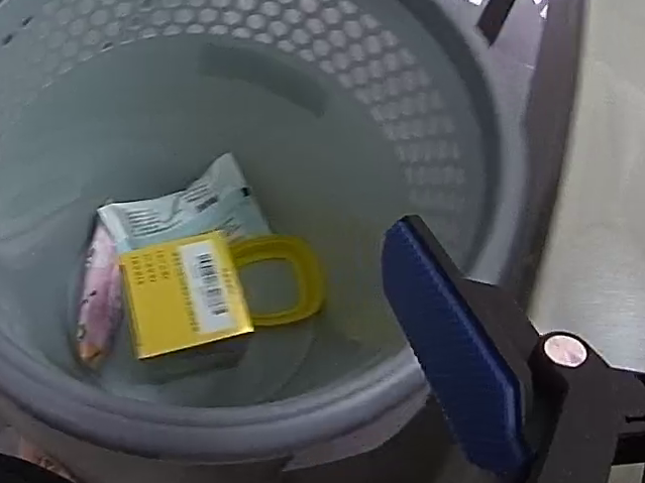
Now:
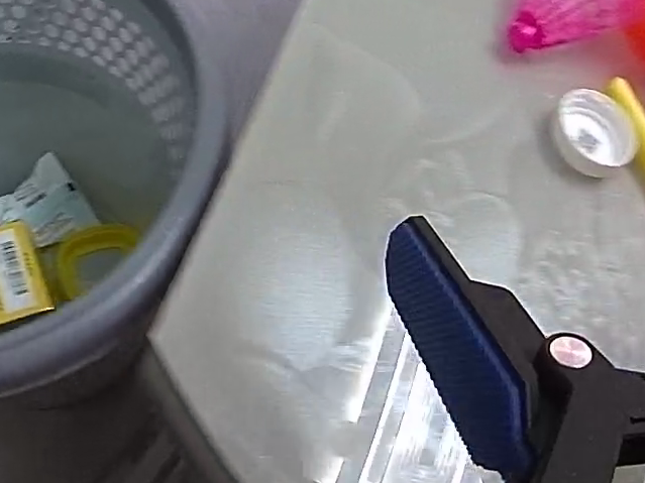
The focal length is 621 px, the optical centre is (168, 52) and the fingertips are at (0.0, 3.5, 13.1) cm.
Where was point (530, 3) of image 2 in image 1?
out of view
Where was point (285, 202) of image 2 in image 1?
[605, 242]
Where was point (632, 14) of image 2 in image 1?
out of view
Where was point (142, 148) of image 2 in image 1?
[353, 164]
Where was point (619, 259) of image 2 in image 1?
out of view
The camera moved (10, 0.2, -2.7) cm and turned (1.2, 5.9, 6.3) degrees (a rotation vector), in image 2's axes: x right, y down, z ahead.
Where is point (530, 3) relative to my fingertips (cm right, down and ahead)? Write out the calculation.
Match in image 1: out of view, so can't triangulate
Depth ≈ 25.2 cm
Right of the camera ≈ 16.8 cm
Down from the camera ≈ -2.3 cm
Offset = (right, down, depth) - fingertips = (16.8, -2.3, 25.2) - (0.0, 3.5, 13.1) = (16.8, -5.8, 12.1) cm
Is that point where the fingertips would close? no
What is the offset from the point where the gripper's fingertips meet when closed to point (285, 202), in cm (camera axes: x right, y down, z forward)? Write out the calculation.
Match in image 1: (605, 242)
Lens distortion: too large to triangulate
Depth ≈ 21.0 cm
Right of the camera ≈ 4.1 cm
Down from the camera ≈ 5.2 cm
Offset = (right, down, depth) - fingertips = (4.1, 5.2, 21.0) - (0.0, 3.5, 13.1) = (4.1, 1.7, 7.9) cm
Is that point where the fingertips would close? no
